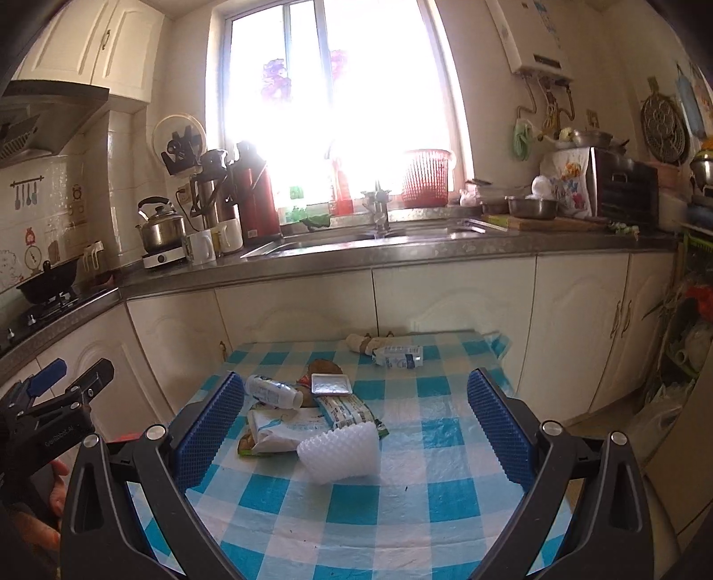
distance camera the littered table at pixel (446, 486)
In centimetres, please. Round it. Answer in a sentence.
The range from the camera to the littered table at pixel (446, 486) is 25 centimetres.

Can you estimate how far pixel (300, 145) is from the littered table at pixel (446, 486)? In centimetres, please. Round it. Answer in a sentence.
The segment joining the littered table at pixel (446, 486) and pixel (300, 145) has a length of 130 centimetres.

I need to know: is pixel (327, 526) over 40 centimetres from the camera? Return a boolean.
false

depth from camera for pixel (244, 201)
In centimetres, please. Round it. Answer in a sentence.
The estimated depth of pixel (244, 201) from the camera is 91 centimetres.

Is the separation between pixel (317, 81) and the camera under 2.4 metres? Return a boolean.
true

